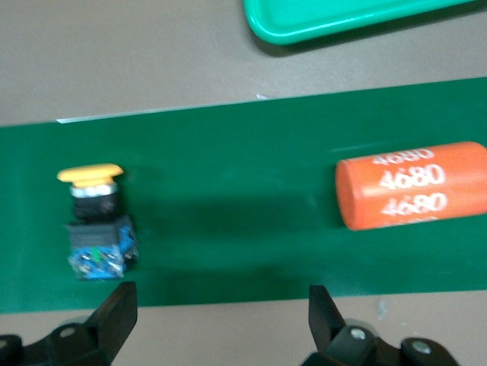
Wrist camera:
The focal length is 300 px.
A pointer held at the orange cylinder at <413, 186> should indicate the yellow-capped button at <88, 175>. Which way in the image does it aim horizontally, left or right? left
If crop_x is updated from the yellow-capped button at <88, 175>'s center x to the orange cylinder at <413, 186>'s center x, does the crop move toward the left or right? right
